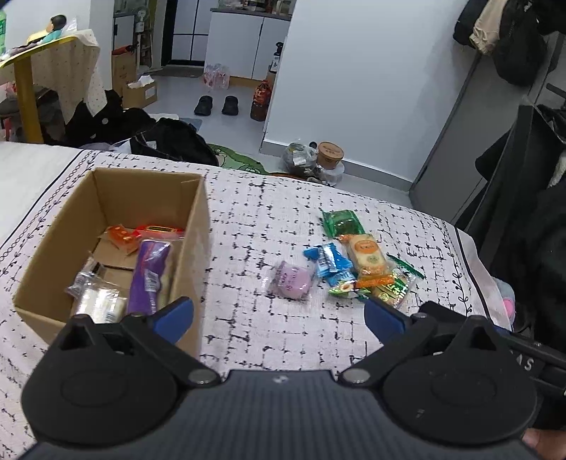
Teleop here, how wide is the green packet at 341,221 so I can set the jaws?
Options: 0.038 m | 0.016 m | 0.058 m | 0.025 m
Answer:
0.038 m
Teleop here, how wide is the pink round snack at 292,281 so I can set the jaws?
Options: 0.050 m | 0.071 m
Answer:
0.050 m
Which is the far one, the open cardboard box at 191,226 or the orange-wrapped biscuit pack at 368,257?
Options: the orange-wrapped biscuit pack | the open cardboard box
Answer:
the orange-wrapped biscuit pack
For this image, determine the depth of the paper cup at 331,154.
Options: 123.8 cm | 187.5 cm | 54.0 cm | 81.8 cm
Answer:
123.8 cm
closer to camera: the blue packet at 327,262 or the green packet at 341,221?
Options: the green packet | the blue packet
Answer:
the blue packet
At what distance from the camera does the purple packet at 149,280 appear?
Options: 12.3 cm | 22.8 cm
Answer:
22.8 cm
